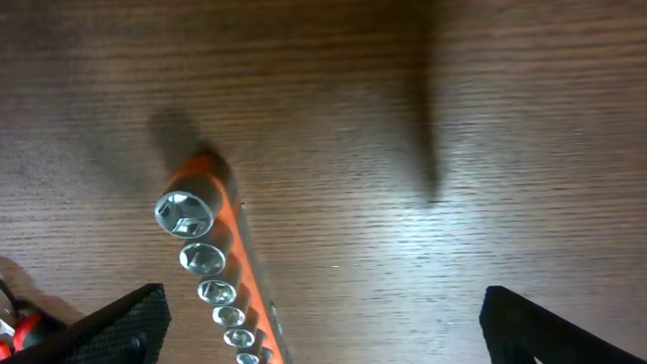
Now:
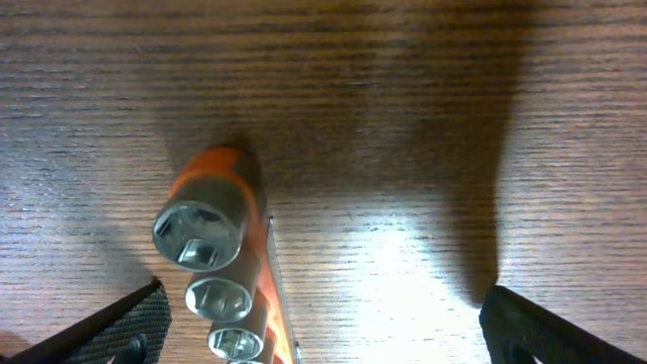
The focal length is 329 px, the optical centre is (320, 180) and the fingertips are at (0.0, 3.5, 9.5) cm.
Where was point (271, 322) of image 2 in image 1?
[245, 280]
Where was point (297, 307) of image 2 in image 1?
[269, 273]
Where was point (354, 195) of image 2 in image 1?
[302, 186]
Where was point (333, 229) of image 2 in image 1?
[289, 211]
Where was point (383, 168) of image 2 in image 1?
[325, 166]
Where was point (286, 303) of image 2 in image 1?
[260, 270]
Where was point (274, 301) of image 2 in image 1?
[246, 265]
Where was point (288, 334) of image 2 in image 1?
[262, 293]
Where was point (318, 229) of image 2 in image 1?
[278, 211]
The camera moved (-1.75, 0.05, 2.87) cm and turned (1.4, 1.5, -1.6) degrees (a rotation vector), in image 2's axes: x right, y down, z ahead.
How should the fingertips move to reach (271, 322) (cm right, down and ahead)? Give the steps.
In image 1: (245, 280)
Lens distortion: small
Without the rotation = (245, 280) rotated by (-1.4, -1.5, 1.6) degrees = (232, 287)
Shift in x = 232 - 271 = -39 px
Pixels from centre = 232 - 320 = -88 px
Depth = (focal length * move right - pixels from centre * move ahead) / shift = (329 * (-1.75) - (-88) * 2.87) / (-39) = (-575.75 - (-252.56)) / (-39) = -323.19 / (-39) = 8.3 cm
Right of the camera = (x - centre x) * depth / focal length = (271 - 320) * 8.3 / 329 = -1.2 cm
Down from the camera = (y - centre y) * depth / focal length = (322 - 180) * 8.3 / 329 = 3.6 cm
Offset = (right, down, depth) - fingertips = (-1.2, 3.6, 8.3) - (0.0, 3.5, 9.5) = (-1.2, 0.1, -1.2) cm
Between the fingers? yes
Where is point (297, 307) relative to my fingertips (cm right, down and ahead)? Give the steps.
In image 1: (269, 273)
Lens distortion: small
Without the rotation = (269, 273) rotated by (-1.4, -1.5, 1.6) degrees = (257, 281)
Shift in x = 257 - 297 = -40 px
Pixels from centre = 257 - 320 = -63 px
Depth = (focal length * move right - pixels from centre * move ahead) / shift = (329 * (-1.75) - (-63) * 2.87) / (-40) = (-575.75 - (-180.81)) / (-40) = -394.94 / (-40) = 9.9 cm
Right of the camera = (x - centre x) * depth / focal length = (297 - 320) * 9.9 / 329 = -0.7 cm
Down from the camera = (y - centre y) * depth / focal length = (307 - 180) * 9.9 / 329 = 3.8 cm
Offset = (right, down, depth) - fingertips = (-0.7, 3.8, 9.9) - (0.0, 3.5, 9.5) = (-0.7, 0.3, 0.4) cm
Between the fingers? yes
